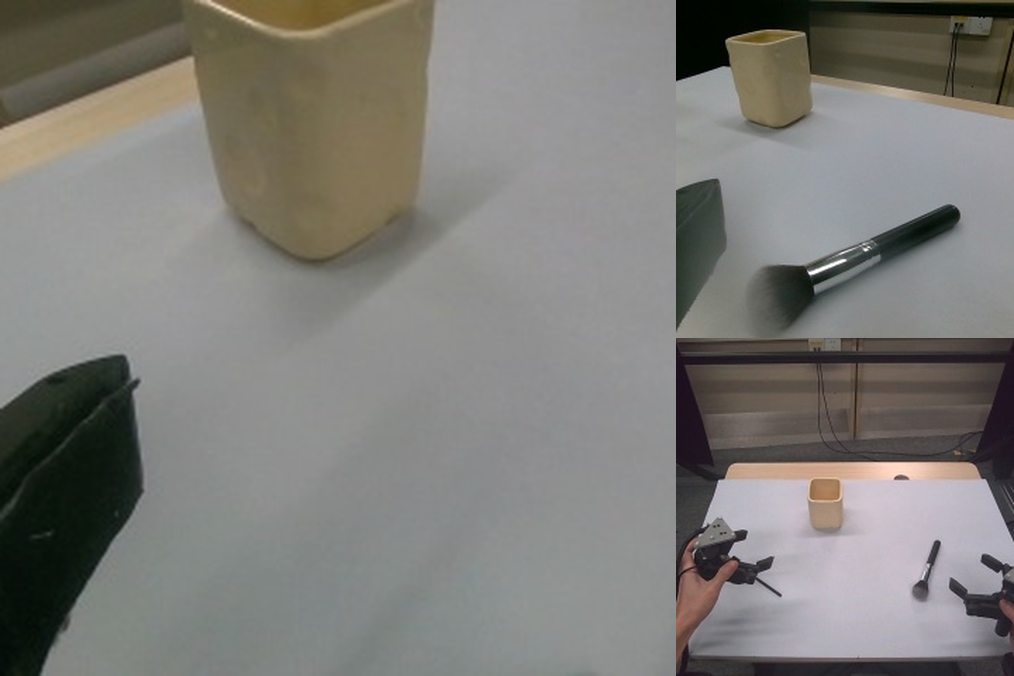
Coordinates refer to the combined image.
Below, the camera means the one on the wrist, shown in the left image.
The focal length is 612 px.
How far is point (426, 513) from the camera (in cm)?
20.6
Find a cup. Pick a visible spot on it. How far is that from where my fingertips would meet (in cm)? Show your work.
Where the fingertips would meet: pixel (412, 373), depth ≈ 11.2 cm
Cup: pixel (311, 119), depth ≈ 22.8 cm
Ahead = object depth - fingertip depth = 22.8 - 11.2 = 11.6 cm
Right of the fingertips ≈ -2.7 cm
Down from the fingertips ≈ -8.8 cm
Total distance = √(ahead² + right² + down²) = √(11.6² + (-2.7)² + (-8.8)²) = 14.8 cm
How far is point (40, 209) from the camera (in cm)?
32.0
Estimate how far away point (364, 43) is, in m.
0.222
